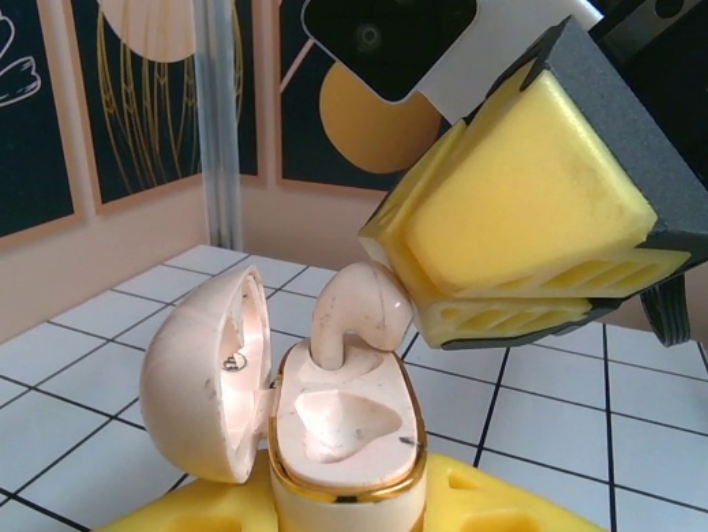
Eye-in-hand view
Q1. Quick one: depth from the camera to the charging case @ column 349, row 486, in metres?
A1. around 0.064 metres

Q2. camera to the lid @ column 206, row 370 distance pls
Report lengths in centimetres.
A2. around 6.7 centimetres

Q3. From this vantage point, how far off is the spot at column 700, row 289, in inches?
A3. around 26.7 inches

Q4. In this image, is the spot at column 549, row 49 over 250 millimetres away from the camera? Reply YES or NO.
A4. NO

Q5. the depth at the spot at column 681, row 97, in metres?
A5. around 0.135 metres

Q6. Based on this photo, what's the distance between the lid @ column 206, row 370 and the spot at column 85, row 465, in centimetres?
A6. around 41.0 centimetres

